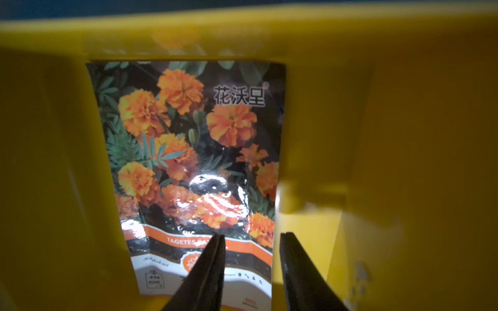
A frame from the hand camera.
<question>How much more must the gripper move forward for its fingers to be level with the orange-flower bag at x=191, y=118, in inches? Just the number.</question>
<answer>1.4</answer>
<question>need to line the fingers up with the orange-flower bag, which way, left or right?</question>
<answer>left</answer>
<question>Does the hand have to go higher or lower in its camera image to point at the orange-flower bag?</question>
<answer>up</answer>
